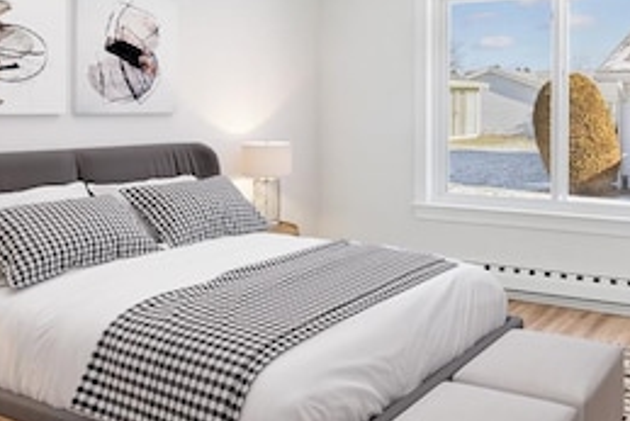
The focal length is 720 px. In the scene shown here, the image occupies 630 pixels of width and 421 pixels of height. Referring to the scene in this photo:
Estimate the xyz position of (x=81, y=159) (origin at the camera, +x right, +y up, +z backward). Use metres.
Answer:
(-1.17, 0.28, -3.87)

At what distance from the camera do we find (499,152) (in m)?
4.93

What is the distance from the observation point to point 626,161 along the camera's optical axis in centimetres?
437

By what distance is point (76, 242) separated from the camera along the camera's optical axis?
3210mm

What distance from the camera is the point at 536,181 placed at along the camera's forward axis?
4.76 m

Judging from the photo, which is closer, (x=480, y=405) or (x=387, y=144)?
(x=480, y=405)

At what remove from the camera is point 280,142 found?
4977 mm

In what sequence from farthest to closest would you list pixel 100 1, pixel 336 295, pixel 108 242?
pixel 100 1 > pixel 108 242 > pixel 336 295

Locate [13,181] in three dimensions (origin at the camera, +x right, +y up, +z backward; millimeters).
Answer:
(-1379, 161, -3583)

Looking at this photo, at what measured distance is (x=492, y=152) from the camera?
496cm

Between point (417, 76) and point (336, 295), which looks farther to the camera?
point (417, 76)

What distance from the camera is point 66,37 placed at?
3829mm

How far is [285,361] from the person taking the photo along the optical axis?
2.23m

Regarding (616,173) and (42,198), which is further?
(616,173)

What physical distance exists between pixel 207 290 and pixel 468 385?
1008mm

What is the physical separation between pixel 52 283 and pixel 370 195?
2787 millimetres

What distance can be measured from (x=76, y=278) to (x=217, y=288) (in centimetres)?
60

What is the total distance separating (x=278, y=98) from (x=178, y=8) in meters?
1.07

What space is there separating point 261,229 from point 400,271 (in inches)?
45.5

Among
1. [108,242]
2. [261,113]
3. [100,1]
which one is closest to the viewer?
[108,242]

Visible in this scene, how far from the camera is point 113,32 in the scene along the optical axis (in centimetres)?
402

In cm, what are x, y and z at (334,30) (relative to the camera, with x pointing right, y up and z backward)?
(16, 138, -538)

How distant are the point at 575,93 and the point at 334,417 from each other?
313 cm
